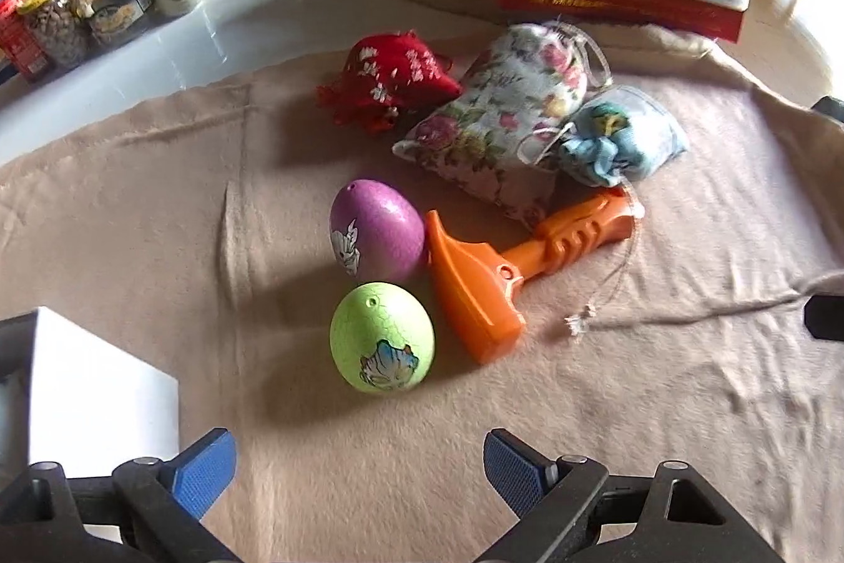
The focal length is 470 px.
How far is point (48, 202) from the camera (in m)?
0.341
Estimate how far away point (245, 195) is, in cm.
30.0
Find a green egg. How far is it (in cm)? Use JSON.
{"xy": [382, 336], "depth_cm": 19.0}
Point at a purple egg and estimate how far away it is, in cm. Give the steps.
Position in the image: (377, 229)
Edges: (329, 231), (425, 231)
Size in pixels = 425 - 329 = 96 px
Actual size: about 4.7 cm
Distance from the camera = focal length * actual size / size in pixels = 470 * 4.7 / 96 = 23.0 cm
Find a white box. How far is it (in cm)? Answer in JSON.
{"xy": [79, 370], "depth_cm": 16.9}
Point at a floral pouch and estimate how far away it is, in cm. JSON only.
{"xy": [504, 114], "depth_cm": 24.3}
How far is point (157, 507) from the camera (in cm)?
7.7
